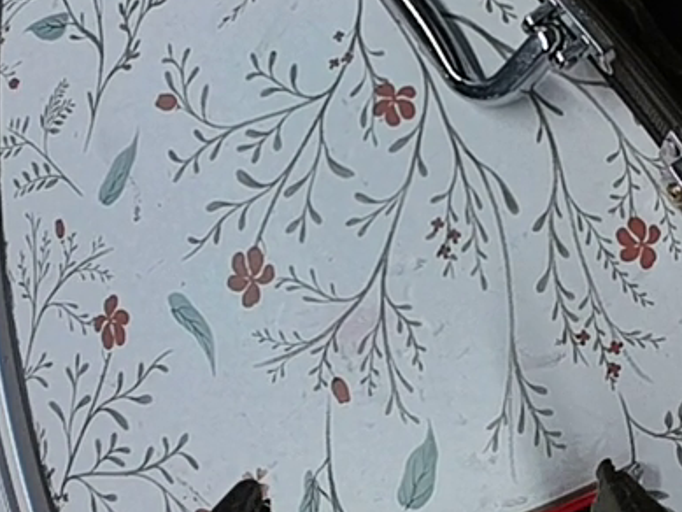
Q1. Tell which is farther away: point (132, 241) or point (483, 444).
A1. point (132, 241)

Q2. depth check: point (477, 281) beyond point (79, 44)?
A2. No.

Q3. Which object lies further away from the lens, point (416, 221) or point (90, 64)?
A3. point (90, 64)

Q4. camera to point (519, 35) distance pls
(in mm)
A4. 176

Q5. I'm wondering how far point (416, 221) is from point (477, 281). (in mm)
A5. 26

Q6. Say how far point (90, 64) is from point (483, 444). (in mm)
A6. 218

Q7. Report the point-to-point distance between point (519, 35) and point (132, 241). (in mm)
A7. 156

